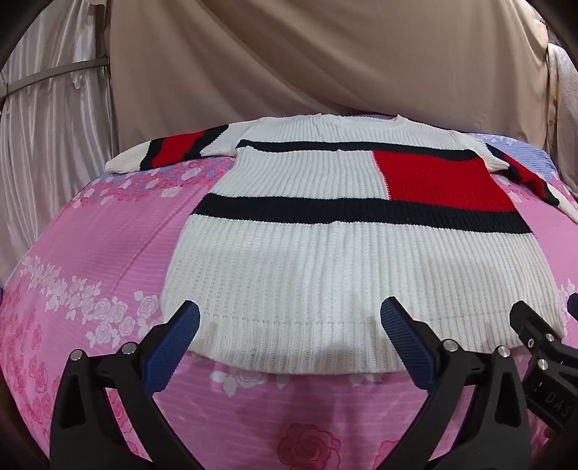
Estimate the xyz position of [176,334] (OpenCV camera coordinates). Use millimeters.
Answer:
(-48, 43, 81)

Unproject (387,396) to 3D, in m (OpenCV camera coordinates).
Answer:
(0.058, 0.093, 0.094)

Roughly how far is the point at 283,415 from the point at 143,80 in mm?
799

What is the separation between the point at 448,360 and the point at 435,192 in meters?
0.244

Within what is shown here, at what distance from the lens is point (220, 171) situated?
1.090ft

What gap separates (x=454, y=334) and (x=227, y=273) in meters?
0.182

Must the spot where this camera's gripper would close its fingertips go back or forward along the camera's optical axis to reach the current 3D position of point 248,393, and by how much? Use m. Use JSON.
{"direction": "back", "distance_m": 0.021}

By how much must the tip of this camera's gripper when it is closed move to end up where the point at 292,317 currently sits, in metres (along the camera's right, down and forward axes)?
(0.004, 0.020, 0.012)

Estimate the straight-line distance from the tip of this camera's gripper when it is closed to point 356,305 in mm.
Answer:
52

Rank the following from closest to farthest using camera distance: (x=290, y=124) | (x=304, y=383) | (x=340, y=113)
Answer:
(x=304, y=383) → (x=290, y=124) → (x=340, y=113)

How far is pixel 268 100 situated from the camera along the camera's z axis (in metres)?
0.528

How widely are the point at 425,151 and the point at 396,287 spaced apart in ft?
1.036

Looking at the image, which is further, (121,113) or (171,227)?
(121,113)

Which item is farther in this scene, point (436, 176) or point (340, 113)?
point (340, 113)

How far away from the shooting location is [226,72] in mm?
464

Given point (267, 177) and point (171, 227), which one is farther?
point (267, 177)

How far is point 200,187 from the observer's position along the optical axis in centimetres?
30.2

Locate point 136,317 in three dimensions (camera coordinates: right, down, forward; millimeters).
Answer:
(-130, 70, 151)

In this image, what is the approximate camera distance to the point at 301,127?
425 millimetres

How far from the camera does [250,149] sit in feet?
1.206

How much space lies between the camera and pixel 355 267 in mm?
168

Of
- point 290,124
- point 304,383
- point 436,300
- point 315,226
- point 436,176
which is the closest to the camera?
point 304,383

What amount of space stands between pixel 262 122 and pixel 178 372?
49.6cm

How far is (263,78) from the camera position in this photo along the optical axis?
47.4 centimetres

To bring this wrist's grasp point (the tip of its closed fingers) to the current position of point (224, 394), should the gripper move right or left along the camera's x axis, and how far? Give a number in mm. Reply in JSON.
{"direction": "left", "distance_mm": 39}

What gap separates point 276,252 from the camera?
18.9cm

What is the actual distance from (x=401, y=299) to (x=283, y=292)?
8.7 cm
